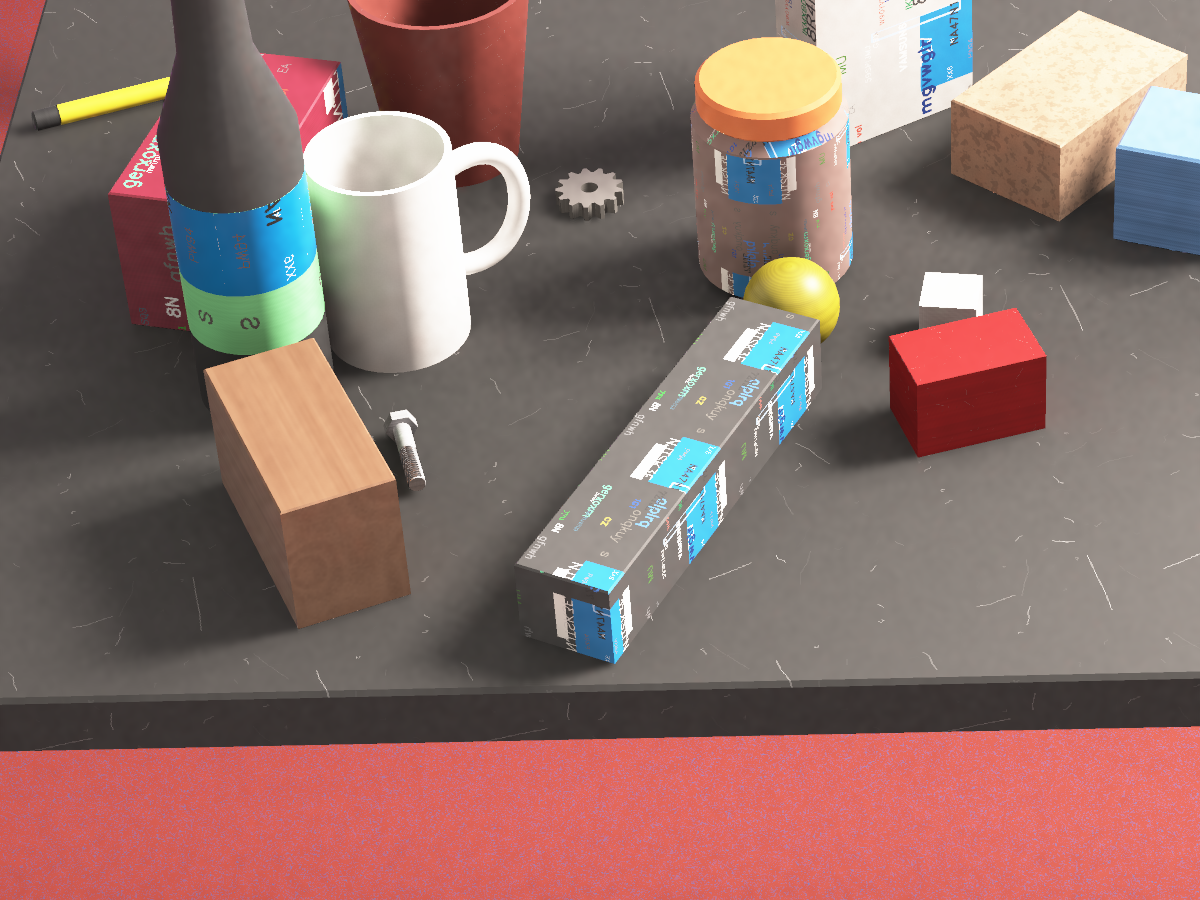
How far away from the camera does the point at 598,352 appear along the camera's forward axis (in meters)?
1.62

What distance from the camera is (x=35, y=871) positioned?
2591mm

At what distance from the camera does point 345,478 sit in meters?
1.46

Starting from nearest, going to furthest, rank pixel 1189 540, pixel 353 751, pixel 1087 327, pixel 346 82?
pixel 1189 540, pixel 1087 327, pixel 346 82, pixel 353 751

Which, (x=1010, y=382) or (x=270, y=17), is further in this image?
(x=270, y=17)

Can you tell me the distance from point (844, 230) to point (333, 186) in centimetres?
23.4

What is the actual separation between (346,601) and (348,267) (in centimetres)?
17.2

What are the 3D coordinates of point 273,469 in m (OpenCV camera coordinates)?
(-0.132, 0.008, 1.470)

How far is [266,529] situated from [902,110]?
421 millimetres

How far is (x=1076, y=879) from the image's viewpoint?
2517mm

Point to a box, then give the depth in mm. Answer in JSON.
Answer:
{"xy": [668, 480], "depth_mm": 1486}

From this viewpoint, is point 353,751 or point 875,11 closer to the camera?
point 875,11

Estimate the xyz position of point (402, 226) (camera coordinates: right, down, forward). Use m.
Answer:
(-0.085, -0.097, 1.570)

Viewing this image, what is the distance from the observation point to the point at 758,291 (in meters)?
1.59

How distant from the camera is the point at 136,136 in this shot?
5.836ft

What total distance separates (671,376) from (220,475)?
0.660 feet

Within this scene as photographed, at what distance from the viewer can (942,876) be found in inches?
99.53

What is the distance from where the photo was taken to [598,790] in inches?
103.02
